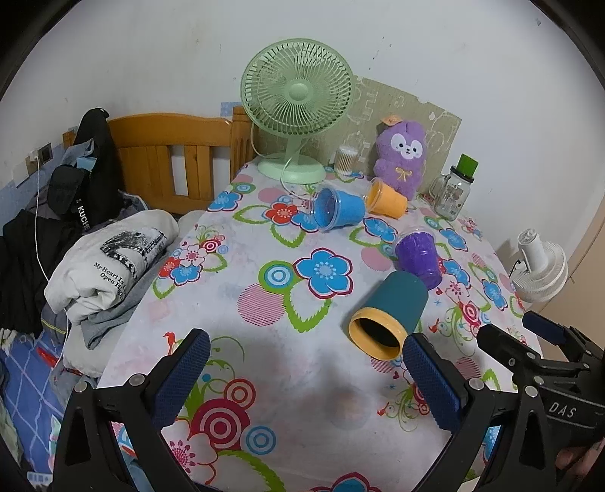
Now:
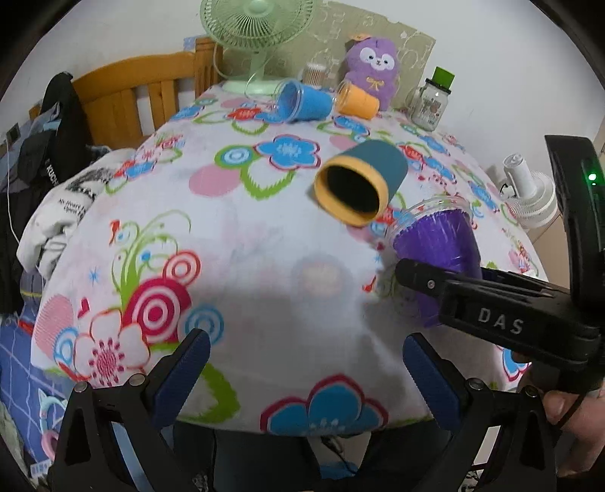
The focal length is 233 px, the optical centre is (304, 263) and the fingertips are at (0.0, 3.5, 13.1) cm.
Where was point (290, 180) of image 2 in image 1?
[327, 310]
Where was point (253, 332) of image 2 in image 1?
[297, 444]
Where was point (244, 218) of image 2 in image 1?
[289, 351]
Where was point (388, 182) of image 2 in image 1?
[406, 329]
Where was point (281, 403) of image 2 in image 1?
[315, 489]
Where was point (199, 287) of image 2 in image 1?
[255, 410]
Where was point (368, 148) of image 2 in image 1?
[393, 289]
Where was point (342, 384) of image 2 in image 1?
[355, 478]
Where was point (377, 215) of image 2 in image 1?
[397, 355]
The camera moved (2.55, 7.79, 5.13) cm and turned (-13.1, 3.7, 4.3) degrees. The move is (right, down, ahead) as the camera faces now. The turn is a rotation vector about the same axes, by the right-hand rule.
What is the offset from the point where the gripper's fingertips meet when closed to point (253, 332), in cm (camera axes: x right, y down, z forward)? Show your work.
In image 1: (297, 444)
Lens distortion: too large to triangulate
Depth: about 14.1 cm
Right of the camera: about -3.2 cm
Down from the camera: about 4.4 cm
From the fingertips = (right, down, depth) - fingertips = (-3.2, 4.4, 14.1) - (0.0, 3.5, 13.1) = (-3.2, 0.9, 1.0) cm
Between the fingers? maybe
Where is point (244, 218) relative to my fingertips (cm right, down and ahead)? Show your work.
In image 1: (289, 351)
Lens distortion: too large to triangulate
Depth: about 19.3 cm
Right of the camera: about -5.2 cm
Down from the camera: about -3.9 cm
From the fingertips = (right, down, depth) - fingertips = (-5.2, -3.9, 19.3) - (0.0, 3.5, 13.1) = (-5.2, -7.4, 6.2) cm
Between the fingers? no
